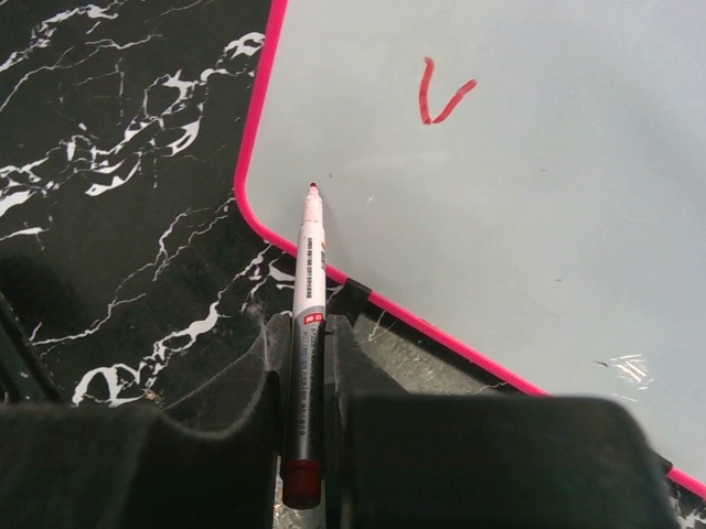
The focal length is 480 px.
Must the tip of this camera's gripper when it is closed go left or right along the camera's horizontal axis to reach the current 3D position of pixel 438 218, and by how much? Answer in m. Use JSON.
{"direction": "right", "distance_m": 0.049}

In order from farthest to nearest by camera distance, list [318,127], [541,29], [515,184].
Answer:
[318,127]
[515,184]
[541,29]

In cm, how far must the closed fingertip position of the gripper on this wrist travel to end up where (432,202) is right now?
8.2

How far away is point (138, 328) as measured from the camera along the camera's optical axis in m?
0.253

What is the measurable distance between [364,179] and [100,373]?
0.565 feet

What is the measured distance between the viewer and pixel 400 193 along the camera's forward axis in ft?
0.665

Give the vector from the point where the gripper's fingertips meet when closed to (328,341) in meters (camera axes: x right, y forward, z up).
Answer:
(0.007, -0.032, 0.000)

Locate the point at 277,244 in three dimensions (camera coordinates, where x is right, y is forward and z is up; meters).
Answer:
(-0.039, 0.242, 0.010)

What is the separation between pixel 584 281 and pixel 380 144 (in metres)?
0.097

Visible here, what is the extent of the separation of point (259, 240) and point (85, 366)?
0.114 metres

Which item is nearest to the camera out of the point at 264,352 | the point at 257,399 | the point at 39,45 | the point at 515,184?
the point at 257,399

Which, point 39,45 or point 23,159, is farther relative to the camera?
point 39,45

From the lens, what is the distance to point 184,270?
0.862 ft

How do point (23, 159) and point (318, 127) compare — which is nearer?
point (318, 127)

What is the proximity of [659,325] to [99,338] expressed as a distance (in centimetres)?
26.3

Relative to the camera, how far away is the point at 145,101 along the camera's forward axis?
29.1 centimetres

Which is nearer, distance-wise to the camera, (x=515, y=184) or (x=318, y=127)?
(x=515, y=184)

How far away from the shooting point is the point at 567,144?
6.63 inches

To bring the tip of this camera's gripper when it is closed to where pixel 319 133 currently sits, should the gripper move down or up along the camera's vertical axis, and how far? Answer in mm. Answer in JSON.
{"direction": "up", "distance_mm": 75}

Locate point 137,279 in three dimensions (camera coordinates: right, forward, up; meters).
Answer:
(-0.120, 0.261, -0.008)

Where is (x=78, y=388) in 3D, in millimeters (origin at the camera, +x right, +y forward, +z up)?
(-144, 244, -65)

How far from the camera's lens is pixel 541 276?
196 mm

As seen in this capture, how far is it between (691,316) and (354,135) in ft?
0.478

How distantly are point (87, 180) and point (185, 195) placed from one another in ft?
0.199

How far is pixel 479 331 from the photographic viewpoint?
22.0cm

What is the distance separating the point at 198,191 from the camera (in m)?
0.276

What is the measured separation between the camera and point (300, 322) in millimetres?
137
